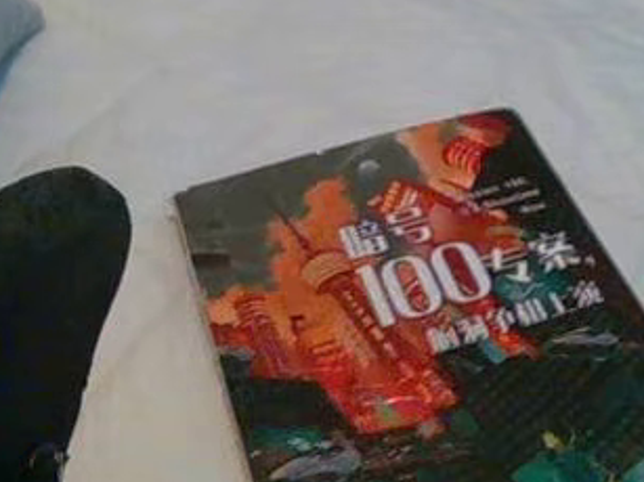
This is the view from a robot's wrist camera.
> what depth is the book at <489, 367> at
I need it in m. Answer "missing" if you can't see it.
Roughly 0.292 m.
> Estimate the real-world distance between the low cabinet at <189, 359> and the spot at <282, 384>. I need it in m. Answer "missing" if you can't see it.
missing
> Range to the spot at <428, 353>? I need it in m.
Roughly 0.296 m.
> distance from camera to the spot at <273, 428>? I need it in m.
Roughly 0.280 m.
